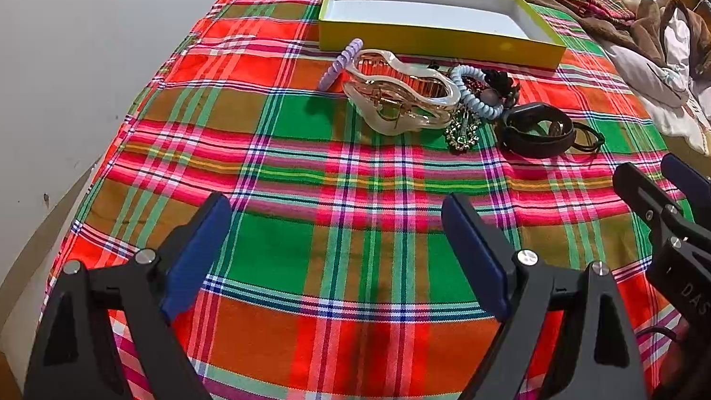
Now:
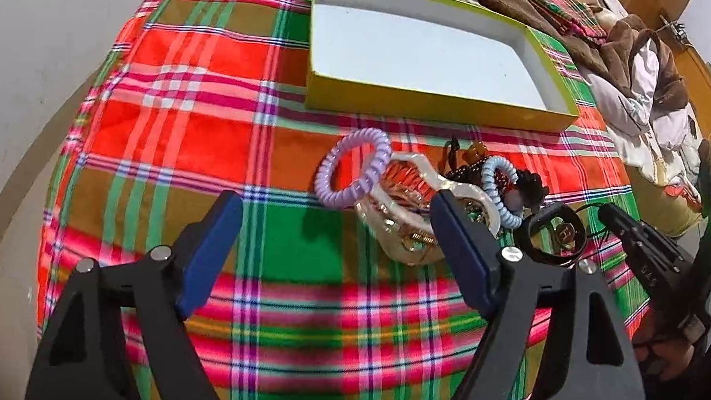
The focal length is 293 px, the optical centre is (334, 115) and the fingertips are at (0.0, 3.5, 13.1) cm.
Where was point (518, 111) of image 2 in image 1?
[496, 39]
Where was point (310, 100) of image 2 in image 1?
[323, 45]
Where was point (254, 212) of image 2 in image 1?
[275, 99]
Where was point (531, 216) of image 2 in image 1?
[507, 108]
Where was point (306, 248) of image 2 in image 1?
[307, 119]
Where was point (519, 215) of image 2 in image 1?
[496, 108]
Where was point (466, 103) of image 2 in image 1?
[448, 33]
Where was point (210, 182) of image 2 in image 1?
[249, 85]
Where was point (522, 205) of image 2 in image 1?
[498, 100]
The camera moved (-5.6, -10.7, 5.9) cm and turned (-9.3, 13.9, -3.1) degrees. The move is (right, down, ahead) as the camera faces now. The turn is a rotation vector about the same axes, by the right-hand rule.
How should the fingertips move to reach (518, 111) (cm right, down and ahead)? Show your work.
In image 1: (496, 39)
Lens distortion: too large to triangulate
Estimated depth ≈ 21.0 cm
Right of the camera ≈ 15.4 cm
Down from the camera ≈ -0.4 cm
From the fingertips = (right, down, depth) − fingertips = (15.4, -0.4, 21.0) − (0.0, 3.5, 13.1) = (15.4, -3.9, 7.9) cm
Between the fingers? no
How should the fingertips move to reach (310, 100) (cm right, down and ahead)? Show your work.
In image 1: (323, 45)
Lens distortion: small
With the camera's turn undone = (323, 45) rotated by (9.3, -13.9, 3.1) degrees = (252, -15)
Parallax in y = -15 − 100 = -115 px
Pixels from centre = -15 − 115 = -130 px
Depth = (focal length × move down − pixels from centre × move ahead) / parallax = (293 × (-10.7) − (-130) × 5.9) / (-115) = (-3135.1 − (-767)) / (-115) = -2368.1 / (-115) = 20.6 cm
Right of the camera = (x − centre x) × depth / focal length = (310 − 334) × 20.6 / 293 = -1.7 cm
Down from the camera = (y − centre y) × depth / focal length = (100 − 115) × 20.6 / 293 = -1.1 cm
From the fingertips = (right, down, depth) − fingertips = (-1.7, -1.1, 20.6) − (0.0, 3.5, 13.1) = (-1.7, -4.6, 7.5) cm
Between the fingers? no
